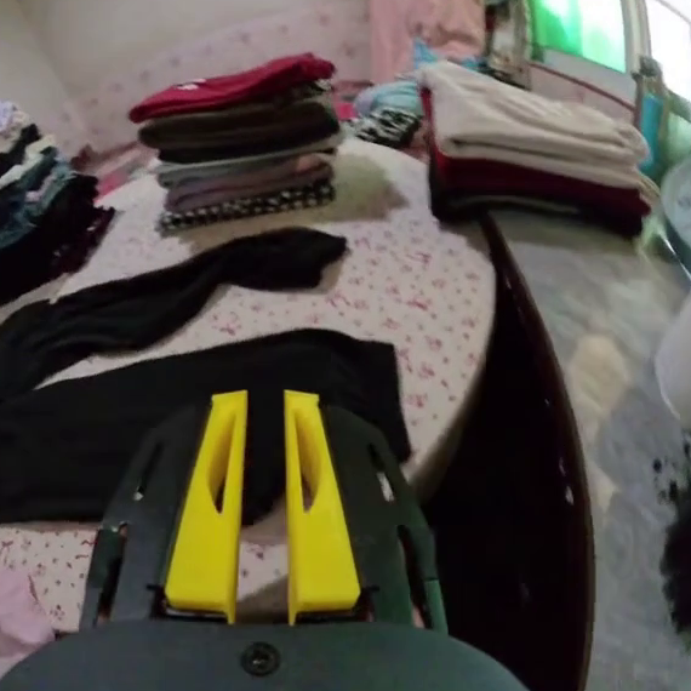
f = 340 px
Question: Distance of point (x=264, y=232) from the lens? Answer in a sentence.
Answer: Point (x=264, y=232) is at a depth of 57.3 cm.

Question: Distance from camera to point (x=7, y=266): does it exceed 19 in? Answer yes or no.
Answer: Yes.

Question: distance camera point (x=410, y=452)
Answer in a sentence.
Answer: From where the picture was taken, point (x=410, y=452) is about 32.3 cm away.

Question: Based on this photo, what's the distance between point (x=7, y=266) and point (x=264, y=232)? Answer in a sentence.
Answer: Between point (x=7, y=266) and point (x=264, y=232), the distance is 74.8 cm.

